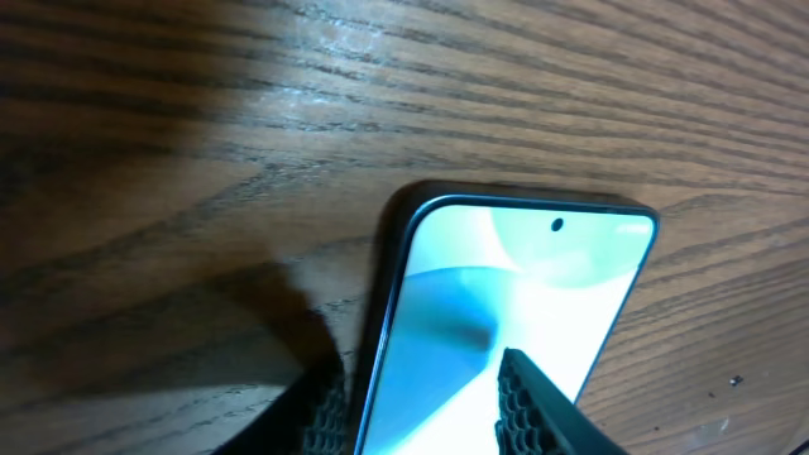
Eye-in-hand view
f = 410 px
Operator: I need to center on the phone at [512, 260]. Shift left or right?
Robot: Right
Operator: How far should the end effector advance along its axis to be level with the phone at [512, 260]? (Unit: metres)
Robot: 0.010 m
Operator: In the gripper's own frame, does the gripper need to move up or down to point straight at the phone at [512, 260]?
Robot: Up
